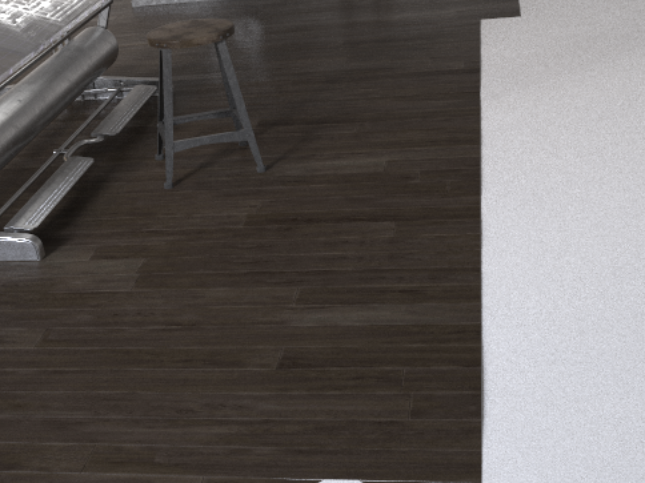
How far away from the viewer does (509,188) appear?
152 inches

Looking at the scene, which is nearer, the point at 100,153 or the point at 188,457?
the point at 188,457

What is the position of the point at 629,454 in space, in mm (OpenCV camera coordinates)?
(610, 420, 2516)

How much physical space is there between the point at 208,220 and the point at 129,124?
1.21m

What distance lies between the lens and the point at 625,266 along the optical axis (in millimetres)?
3282

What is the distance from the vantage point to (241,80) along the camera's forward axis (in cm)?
533

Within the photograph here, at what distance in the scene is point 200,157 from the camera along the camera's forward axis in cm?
442

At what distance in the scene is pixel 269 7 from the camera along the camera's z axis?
22.0ft

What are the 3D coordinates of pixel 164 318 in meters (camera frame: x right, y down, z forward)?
(-0.43, 0.21, 3.23)

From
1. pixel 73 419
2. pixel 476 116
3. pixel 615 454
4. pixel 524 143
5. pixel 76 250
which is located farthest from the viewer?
pixel 476 116

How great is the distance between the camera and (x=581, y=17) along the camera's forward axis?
5.75m

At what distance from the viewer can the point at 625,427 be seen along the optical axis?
2.60 meters

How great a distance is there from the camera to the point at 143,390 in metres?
2.89

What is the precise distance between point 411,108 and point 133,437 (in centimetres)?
236

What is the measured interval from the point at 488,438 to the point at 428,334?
470 millimetres

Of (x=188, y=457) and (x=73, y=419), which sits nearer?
(x=188, y=457)

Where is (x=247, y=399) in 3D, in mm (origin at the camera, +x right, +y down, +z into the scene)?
(-179, 367, 2819)

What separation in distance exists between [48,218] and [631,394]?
2081 millimetres

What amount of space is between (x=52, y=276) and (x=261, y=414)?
108 centimetres

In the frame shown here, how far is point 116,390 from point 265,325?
45 centimetres

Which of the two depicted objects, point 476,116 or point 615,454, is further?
point 476,116

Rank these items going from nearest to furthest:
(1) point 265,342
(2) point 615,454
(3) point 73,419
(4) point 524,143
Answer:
(2) point 615,454
(3) point 73,419
(1) point 265,342
(4) point 524,143

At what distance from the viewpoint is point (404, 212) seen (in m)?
3.75
